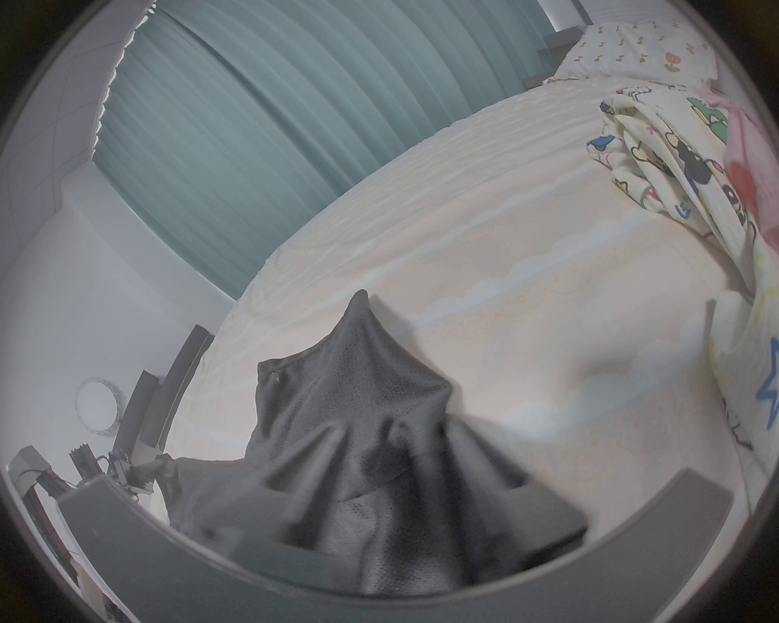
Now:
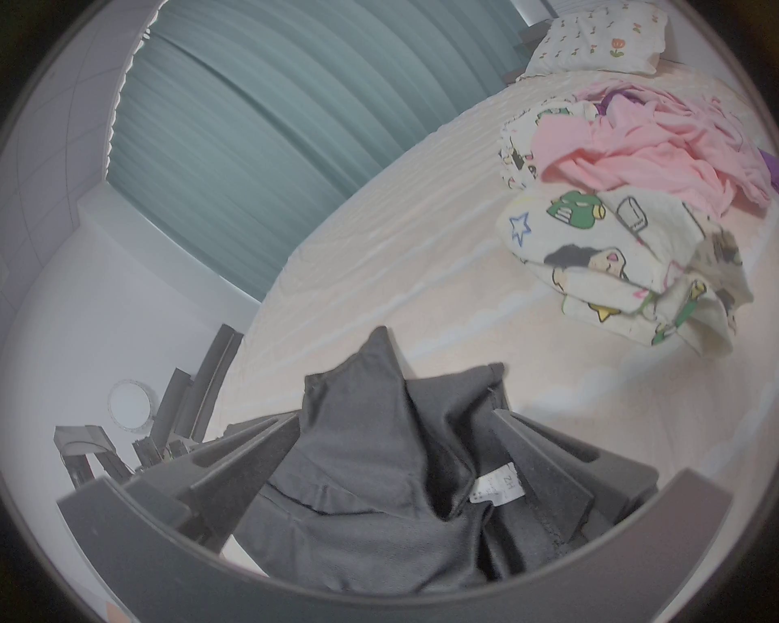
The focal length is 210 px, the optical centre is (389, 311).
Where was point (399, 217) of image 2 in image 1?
[406, 224]
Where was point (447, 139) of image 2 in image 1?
[469, 131]
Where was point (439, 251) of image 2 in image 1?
[524, 331]
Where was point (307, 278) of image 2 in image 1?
[271, 297]
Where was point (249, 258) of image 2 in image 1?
[229, 256]
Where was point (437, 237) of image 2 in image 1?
[507, 286]
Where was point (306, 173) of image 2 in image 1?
[295, 165]
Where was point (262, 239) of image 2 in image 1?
[244, 235]
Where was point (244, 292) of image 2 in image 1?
[223, 291]
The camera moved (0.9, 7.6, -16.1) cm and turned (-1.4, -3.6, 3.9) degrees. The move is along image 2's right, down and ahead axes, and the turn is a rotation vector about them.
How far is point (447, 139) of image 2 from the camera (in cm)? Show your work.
Same point in image 1: (469, 131)
Lens distortion: too large to triangulate
Estimated depth: about 54.7 cm
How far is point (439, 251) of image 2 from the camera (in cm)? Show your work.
Same point in image 1: (524, 331)
Lens distortion: too large to triangulate
Estimated depth: about 24.7 cm
